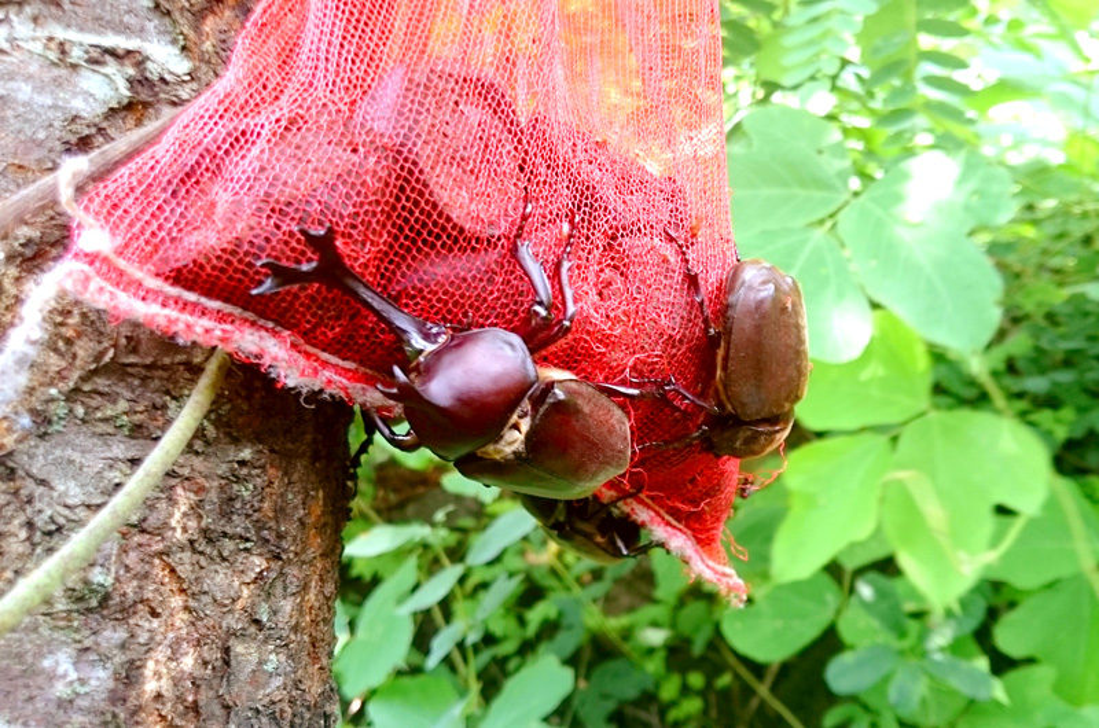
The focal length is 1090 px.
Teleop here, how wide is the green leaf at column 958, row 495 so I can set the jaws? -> 80 mm
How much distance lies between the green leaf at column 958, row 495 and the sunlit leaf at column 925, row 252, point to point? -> 106 mm
